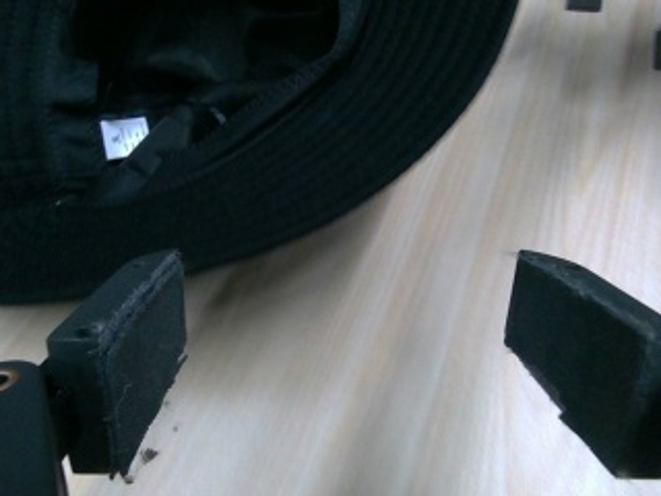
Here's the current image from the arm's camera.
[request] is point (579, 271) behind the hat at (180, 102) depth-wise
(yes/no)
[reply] No
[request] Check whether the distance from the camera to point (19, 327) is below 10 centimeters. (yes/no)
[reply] No
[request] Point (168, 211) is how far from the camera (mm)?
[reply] 192 millimeters
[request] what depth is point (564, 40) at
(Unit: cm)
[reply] 29.8 centimeters
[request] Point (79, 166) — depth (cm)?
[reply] 23.9 centimeters
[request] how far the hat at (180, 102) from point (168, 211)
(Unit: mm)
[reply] 98 millimeters
